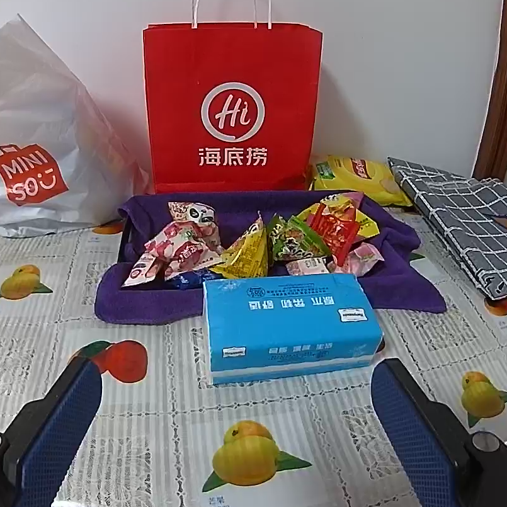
Q1. For this image, determine the depth of the folded checked cloth at x=489, y=224.
a: 21.8 inches b: 13.3 inches
A1. a

Q2. Estimate the blue tissue pack's real width, not how big it looks in the image.
a: 7.9 inches b: 3.7 inches
A2. b

Q3. Which is at less depth: the yellow snack bag at x=360, y=177 or the purple cloth at x=143, y=303?
a: the yellow snack bag b: the purple cloth
A3. b

Q4. Can you tell how far the red paper bag at x=234, y=111 is from the camera?
a: 19.1 inches b: 11.8 inches
A4. a

Q5. Work out whether the blue tissue pack or the white plastic bag at x=23, y=148 is the more distant one.
a: the blue tissue pack b: the white plastic bag
A5. b

Q6. The yellow snack bag at x=360, y=177 to the white plastic bag at x=23, y=148, how far?
a: 10.9 inches b: 19.8 inches c: 6.0 inches
A6. b

